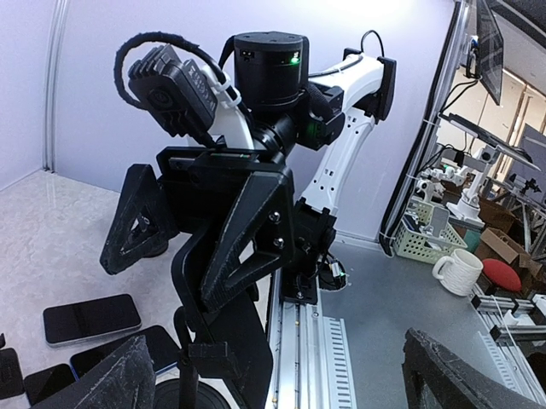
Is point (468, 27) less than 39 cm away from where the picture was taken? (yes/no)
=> No.
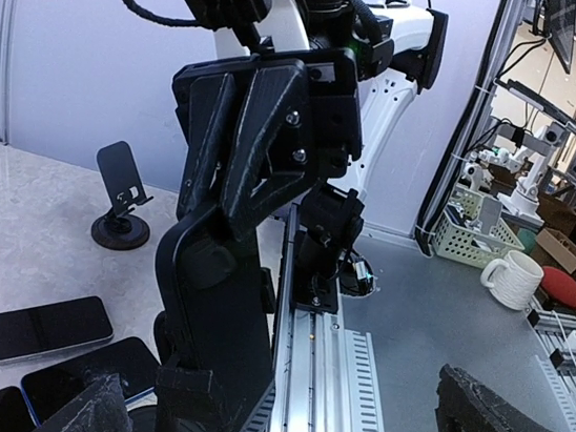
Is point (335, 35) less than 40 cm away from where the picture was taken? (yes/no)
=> Yes.
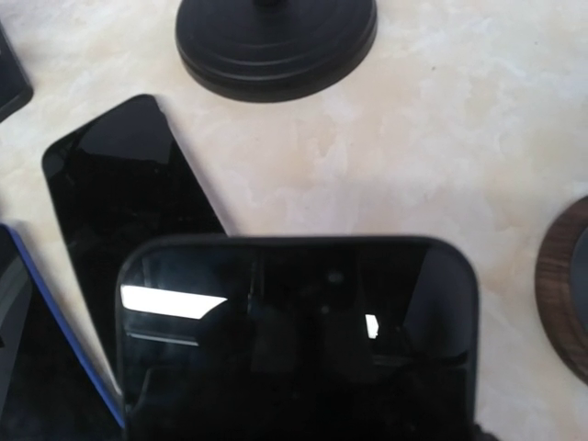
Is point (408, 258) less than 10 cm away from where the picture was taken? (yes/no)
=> Yes.
